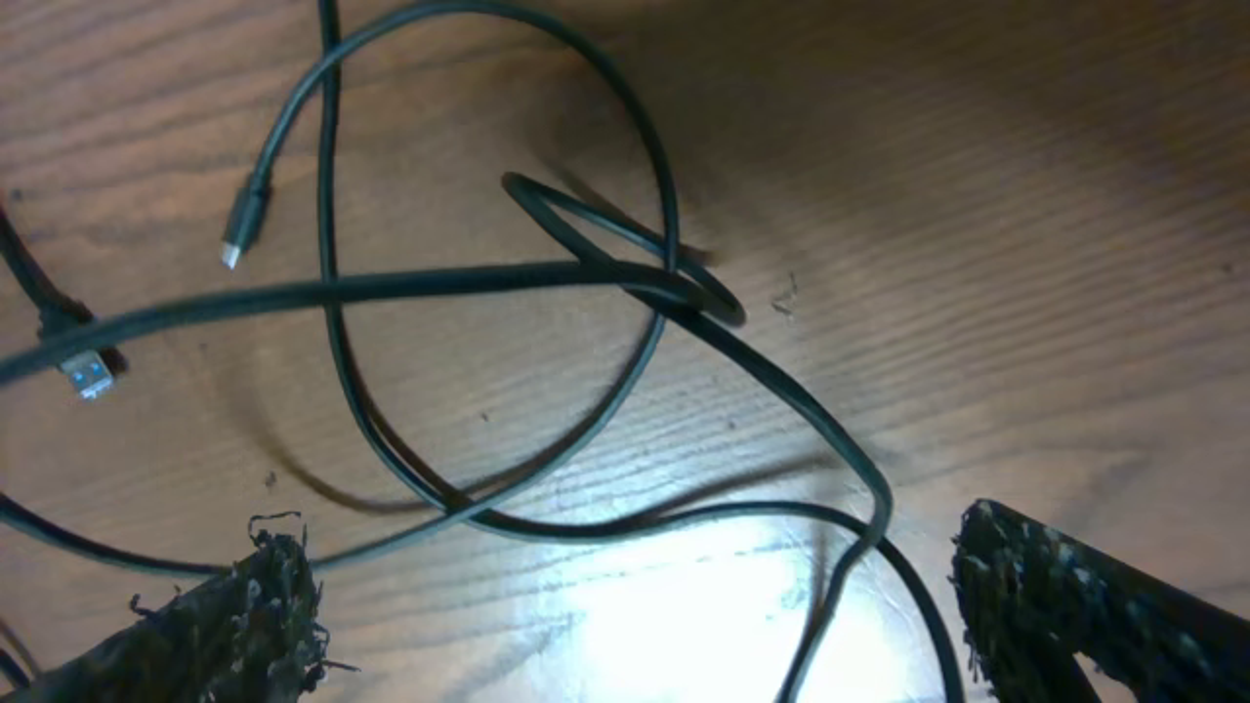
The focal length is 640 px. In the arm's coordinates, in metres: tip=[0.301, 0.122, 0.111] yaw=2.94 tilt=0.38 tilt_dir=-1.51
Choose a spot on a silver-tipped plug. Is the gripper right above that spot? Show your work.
Silver-tipped plug: pixel (249, 213)
Going straight down, the gripper lands at: (657, 430)
Gap right in the picture ≈ -0.142 m
Gap up in the picture ≈ 0.072 m
Picture right, in the arm's axes = (cos(yaw), sin(yaw)) = (cos(2.94), sin(2.94)) = (-0.980, 0.200)
Picture up, in the arm's axes = (-sin(yaw), cos(yaw)) = (-0.200, -0.980)
Move = gap right × picture right + gap up × picture up = -0.142 × (-0.980, 0.200) + 0.072 × (-0.200, -0.980) = (0.125, -0.099) m
Target = tip + move = (0.301, 0.122) + (0.125, -0.099) = (0.426, 0.023) m
Length of the move = √(0.125² + (-0.099)²) = 0.159 m
Lined up (within 0.02 m)? 0.159 ≥ 0.02, so no
